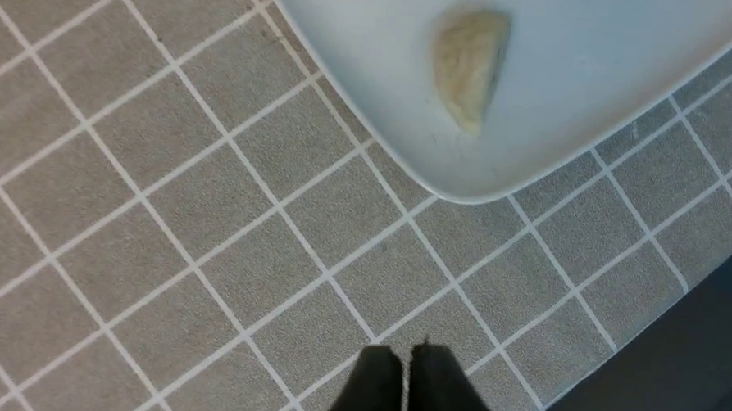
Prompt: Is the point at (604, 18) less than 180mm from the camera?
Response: no

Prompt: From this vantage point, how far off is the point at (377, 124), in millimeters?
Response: ~335mm

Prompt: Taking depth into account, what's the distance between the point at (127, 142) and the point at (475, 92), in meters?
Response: ~0.159m

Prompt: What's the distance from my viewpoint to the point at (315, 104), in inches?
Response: ~13.7in

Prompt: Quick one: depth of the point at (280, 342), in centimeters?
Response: ~34.8cm

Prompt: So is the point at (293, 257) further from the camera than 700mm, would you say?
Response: no

